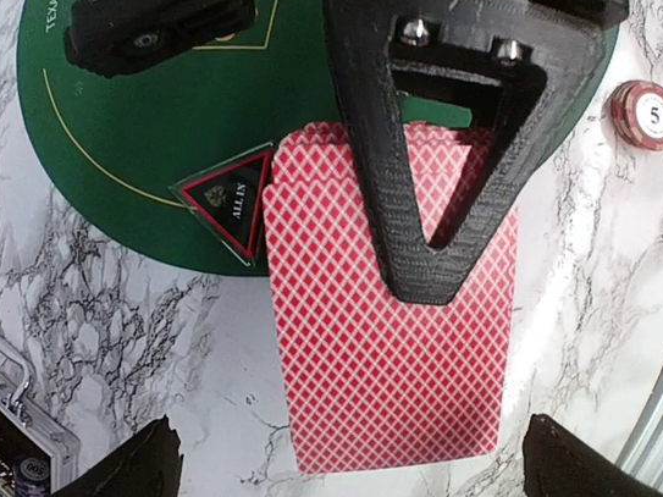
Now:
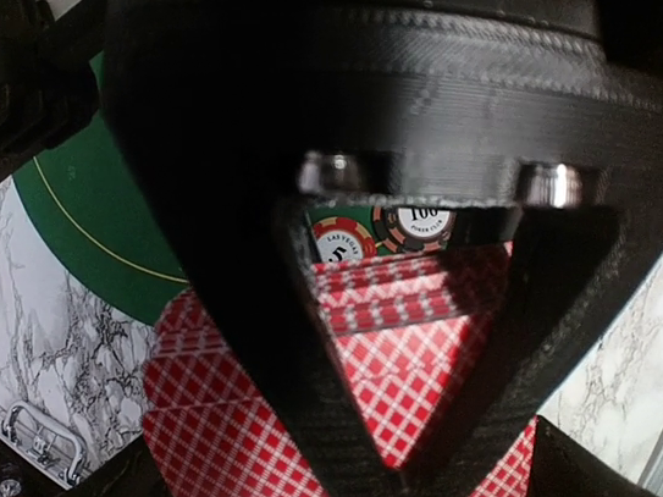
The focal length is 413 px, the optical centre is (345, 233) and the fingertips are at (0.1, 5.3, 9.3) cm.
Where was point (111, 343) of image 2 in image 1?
[82, 263]
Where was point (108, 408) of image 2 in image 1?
[65, 333]
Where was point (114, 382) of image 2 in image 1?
[76, 305]
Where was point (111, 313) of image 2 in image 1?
[89, 231]
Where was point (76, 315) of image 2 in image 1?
[52, 231]
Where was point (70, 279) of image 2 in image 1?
[54, 193]
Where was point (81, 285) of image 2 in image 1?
[64, 199]
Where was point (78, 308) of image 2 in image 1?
[56, 224]
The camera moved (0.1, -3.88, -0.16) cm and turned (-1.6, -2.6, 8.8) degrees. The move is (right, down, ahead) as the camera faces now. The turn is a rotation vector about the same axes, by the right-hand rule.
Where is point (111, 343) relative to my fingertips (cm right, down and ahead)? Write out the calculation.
In image 1: (82, 263)
Lens distortion: too large to triangulate
Depth ~ 25.8 cm
Right of the camera ~ -16.9 cm
Down from the camera ~ 8.0 cm
Offset = (right, down, depth) - fingertips = (-16.9, 8.0, 25.8) - (0.1, 5.3, 9.3) = (-17.0, 2.7, 16.5) cm
Between the fingers? no
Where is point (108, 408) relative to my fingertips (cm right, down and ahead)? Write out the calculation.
In image 1: (65, 333)
Lens distortion: too large to triangulate
Depth ~ 26.6 cm
Right of the camera ~ -18.6 cm
Down from the camera ~ 13.7 cm
Offset = (right, down, depth) - fingertips = (-18.6, 13.7, 26.6) - (0.1, 5.3, 9.3) = (-18.7, 8.4, 17.3) cm
Between the fingers? no
